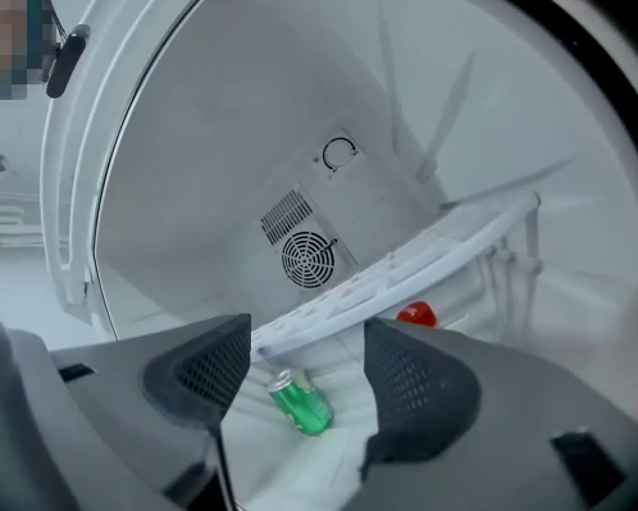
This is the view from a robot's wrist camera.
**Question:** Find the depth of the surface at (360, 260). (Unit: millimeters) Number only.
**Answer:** 249

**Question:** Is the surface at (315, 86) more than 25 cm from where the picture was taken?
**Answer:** Nope

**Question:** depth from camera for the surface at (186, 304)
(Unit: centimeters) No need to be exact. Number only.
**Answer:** 26

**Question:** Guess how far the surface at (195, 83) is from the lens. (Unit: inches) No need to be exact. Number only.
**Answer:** 4

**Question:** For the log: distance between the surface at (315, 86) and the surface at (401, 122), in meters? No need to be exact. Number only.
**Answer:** 0.11

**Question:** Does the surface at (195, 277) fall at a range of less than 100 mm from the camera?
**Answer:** Nope

